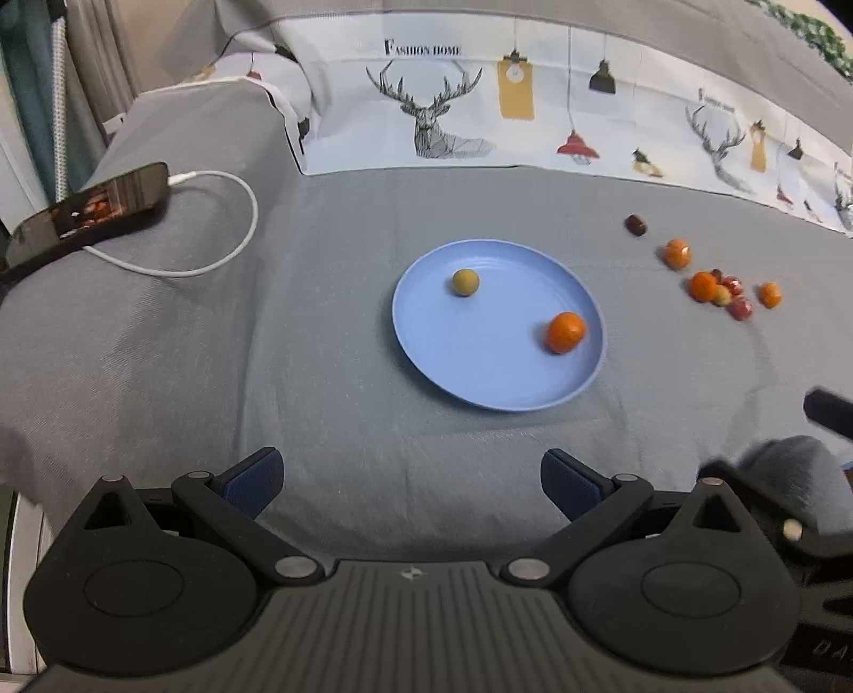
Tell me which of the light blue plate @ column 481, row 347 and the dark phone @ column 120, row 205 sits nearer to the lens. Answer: The dark phone.
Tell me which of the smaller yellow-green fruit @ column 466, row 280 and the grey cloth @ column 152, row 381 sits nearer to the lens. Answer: The grey cloth.
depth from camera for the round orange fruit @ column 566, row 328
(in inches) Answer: 13.0 in.
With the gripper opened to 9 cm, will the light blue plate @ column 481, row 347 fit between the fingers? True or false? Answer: False.
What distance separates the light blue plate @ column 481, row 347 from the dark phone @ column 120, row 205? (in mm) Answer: 321 mm.
